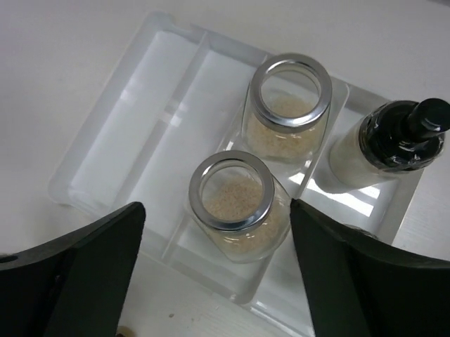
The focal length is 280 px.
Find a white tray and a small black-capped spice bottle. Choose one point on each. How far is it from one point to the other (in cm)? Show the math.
White tray: at (167, 110), depth: about 35.2 cm
Small black-capped spice bottle: at (396, 140), depth: about 20.9 cm
Offset in the image plane: about 21.0 cm
Depth offset = 35.2 - 20.9 = 14.3 cm
Straight-line distance = sqrt(offset in the image plane^2 + depth offset^2) = sqrt(21.0^2 + 14.3^2) = 25.4 cm
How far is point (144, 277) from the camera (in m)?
0.324
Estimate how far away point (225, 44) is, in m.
0.342
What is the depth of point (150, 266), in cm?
32.5
